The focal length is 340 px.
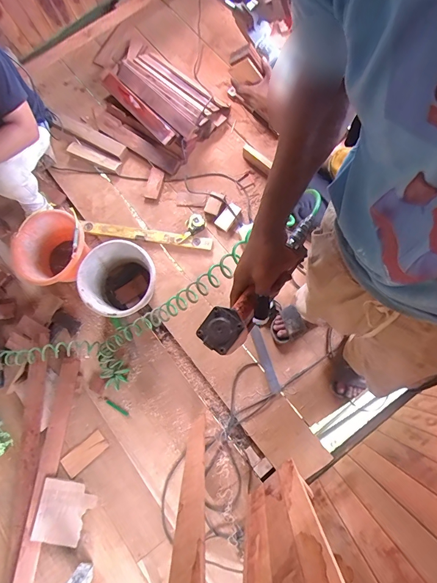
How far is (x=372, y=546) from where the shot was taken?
2.380ft

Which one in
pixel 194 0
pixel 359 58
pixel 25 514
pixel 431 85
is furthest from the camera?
pixel 194 0

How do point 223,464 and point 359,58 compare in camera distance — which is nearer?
point 359,58

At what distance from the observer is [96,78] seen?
1.473 m

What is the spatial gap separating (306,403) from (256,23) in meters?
1.441

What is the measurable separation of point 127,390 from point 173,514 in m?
0.466

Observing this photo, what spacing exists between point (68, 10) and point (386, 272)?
1.655 metres

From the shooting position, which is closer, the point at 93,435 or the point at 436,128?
the point at 436,128

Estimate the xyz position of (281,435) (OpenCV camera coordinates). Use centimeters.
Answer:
(23.1, 53.1, 125.8)

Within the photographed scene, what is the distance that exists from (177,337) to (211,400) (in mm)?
273

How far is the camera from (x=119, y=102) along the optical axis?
4.578 ft

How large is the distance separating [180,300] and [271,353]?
460 millimetres

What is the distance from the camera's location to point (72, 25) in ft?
4.570

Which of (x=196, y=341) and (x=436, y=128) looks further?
(x=196, y=341)

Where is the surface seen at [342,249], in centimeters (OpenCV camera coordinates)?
(18.2, -6.2, 50.0)

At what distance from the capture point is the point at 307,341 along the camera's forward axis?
4.313ft

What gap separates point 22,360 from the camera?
1235mm

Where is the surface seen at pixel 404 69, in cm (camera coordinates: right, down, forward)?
(11.9, -14.2, 21.8)

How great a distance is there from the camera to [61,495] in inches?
47.14

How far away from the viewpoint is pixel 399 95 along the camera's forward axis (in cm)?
23.3

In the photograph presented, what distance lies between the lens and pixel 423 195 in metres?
0.280

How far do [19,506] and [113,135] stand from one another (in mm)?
1452

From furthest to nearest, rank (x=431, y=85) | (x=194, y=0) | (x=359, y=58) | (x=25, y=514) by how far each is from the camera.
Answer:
(x=194, y=0), (x=25, y=514), (x=359, y=58), (x=431, y=85)
